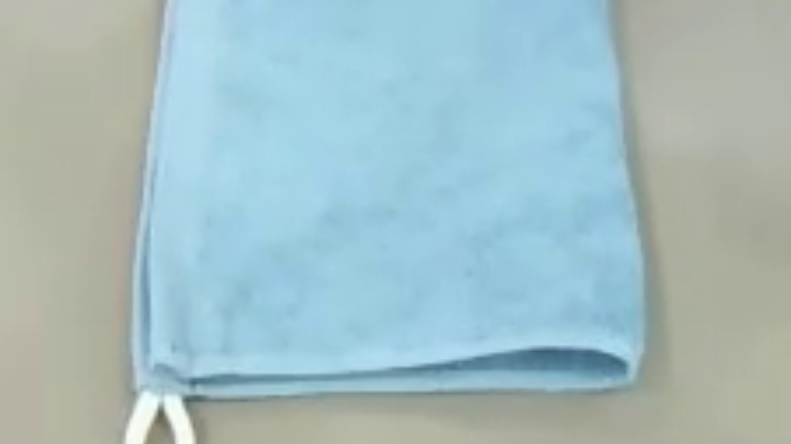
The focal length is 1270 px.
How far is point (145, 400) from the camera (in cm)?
40.2
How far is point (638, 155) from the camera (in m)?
0.481
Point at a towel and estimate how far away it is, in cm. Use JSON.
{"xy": [386, 204], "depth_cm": 45.3}
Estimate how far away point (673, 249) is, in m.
0.459
